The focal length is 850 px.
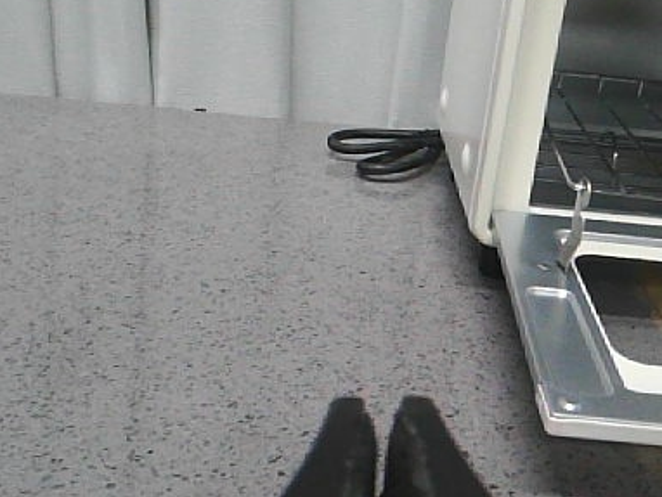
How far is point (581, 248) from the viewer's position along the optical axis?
38.4 centimetres

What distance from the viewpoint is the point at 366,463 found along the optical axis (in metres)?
0.093

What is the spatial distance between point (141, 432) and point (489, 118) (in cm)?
20.4

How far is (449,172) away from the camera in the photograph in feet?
1.932

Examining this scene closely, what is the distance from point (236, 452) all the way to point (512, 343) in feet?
0.464

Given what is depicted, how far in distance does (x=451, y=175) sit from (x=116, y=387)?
315 millimetres

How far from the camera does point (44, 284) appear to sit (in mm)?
401

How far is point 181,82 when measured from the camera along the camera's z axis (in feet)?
2.192

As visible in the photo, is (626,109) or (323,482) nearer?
(323,482)

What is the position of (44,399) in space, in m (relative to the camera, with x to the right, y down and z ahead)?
(-0.104, 0.054, 0.322)

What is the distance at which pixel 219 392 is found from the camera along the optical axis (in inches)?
13.06

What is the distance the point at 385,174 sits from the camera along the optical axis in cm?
56.8

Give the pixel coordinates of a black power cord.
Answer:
(385, 151)

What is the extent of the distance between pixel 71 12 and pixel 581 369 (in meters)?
0.502

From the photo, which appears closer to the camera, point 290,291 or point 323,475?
point 323,475

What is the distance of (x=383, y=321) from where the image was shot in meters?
0.390

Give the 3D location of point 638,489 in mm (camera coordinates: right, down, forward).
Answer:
(106, 83, 294)
